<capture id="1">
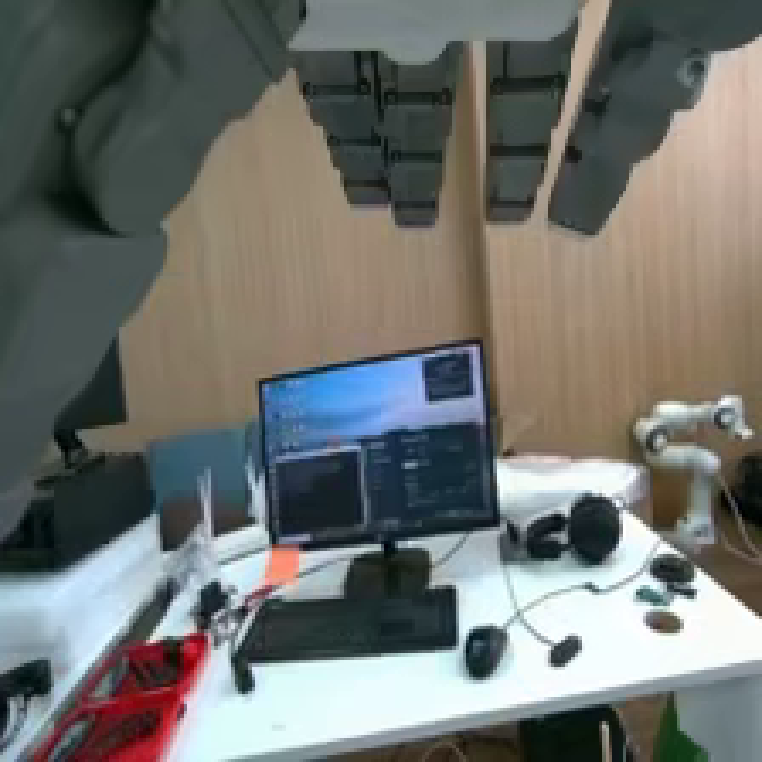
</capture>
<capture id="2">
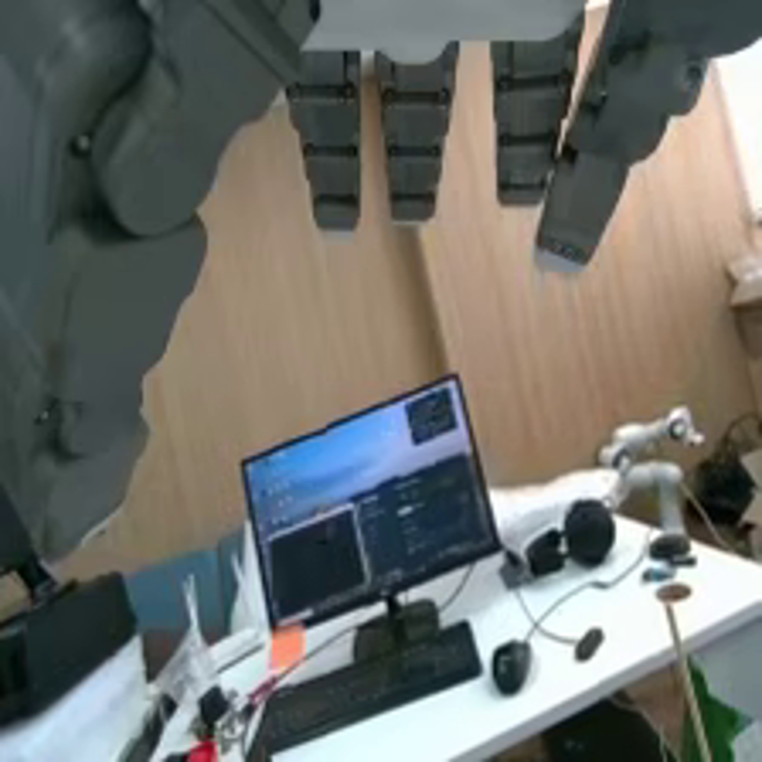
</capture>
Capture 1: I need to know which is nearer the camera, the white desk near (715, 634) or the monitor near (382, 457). The white desk.
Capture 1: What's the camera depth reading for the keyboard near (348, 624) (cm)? Approximately 94.2 cm.
